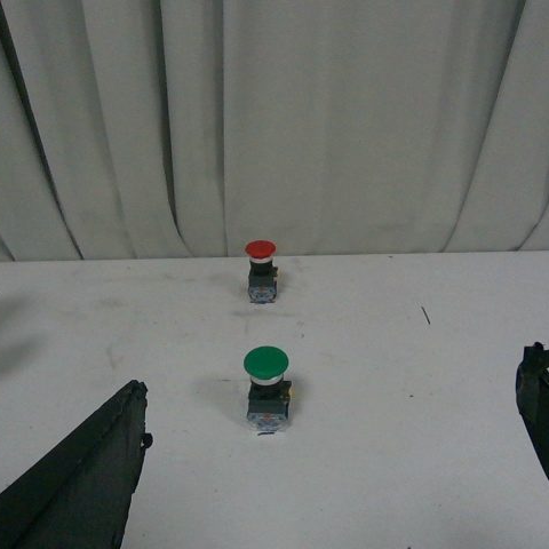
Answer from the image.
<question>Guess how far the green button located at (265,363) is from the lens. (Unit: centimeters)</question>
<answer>37.8 centimeters.</answer>
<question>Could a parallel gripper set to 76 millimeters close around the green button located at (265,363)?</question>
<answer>Yes.</answer>
